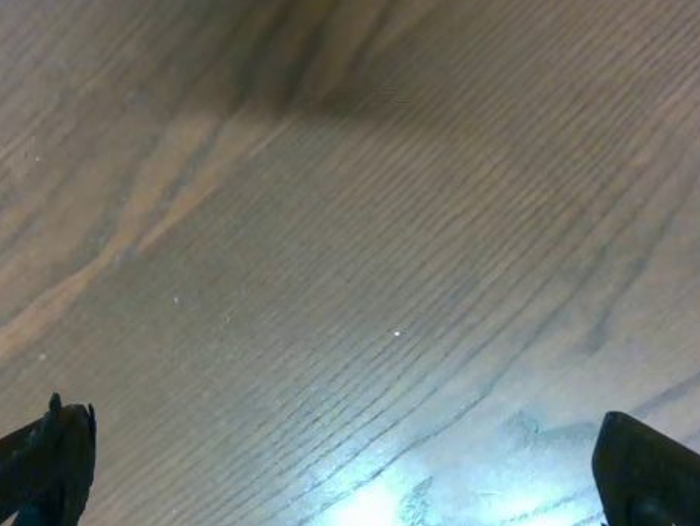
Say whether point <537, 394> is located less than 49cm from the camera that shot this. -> Yes.
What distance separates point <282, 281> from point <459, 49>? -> 14.2cm.
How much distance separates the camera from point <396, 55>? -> 24.5cm.
